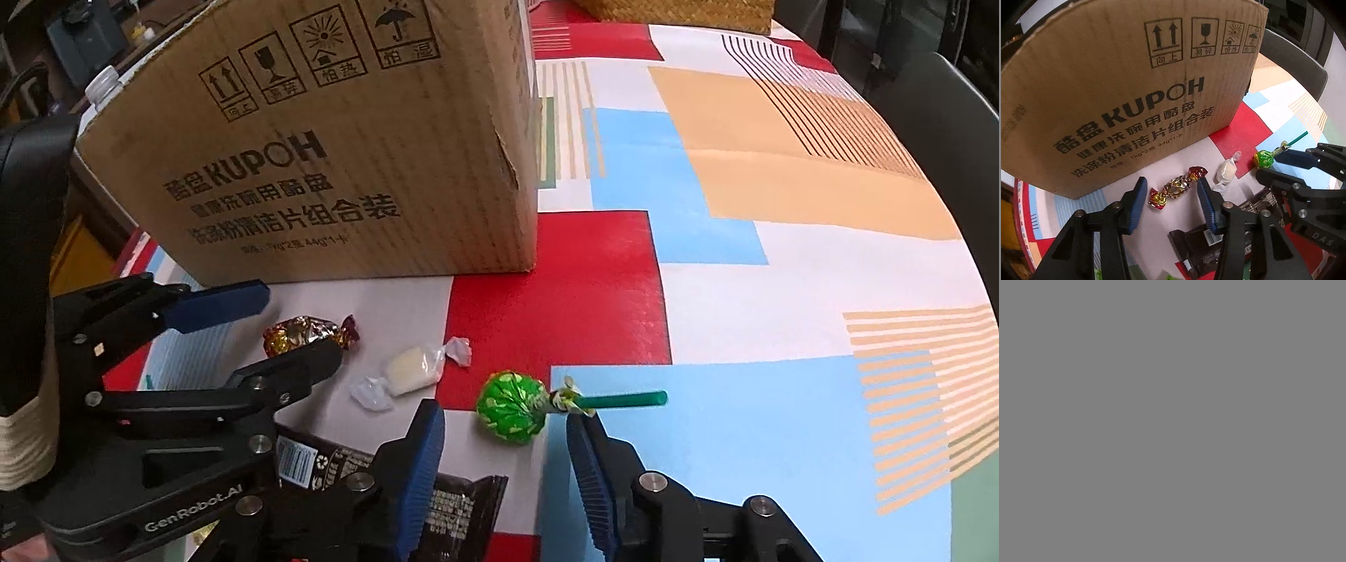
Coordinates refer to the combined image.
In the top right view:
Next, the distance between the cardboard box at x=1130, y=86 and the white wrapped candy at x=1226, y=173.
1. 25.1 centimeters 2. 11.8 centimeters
2

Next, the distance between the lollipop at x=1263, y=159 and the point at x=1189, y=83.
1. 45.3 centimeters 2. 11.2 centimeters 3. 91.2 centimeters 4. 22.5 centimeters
2

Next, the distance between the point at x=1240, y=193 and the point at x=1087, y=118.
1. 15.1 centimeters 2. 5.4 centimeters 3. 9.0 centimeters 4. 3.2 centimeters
1

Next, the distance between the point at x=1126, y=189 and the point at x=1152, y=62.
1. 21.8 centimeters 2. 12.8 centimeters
2

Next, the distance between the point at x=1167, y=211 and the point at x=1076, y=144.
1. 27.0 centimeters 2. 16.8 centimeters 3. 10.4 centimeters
3

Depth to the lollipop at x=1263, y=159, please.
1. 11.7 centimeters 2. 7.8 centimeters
1

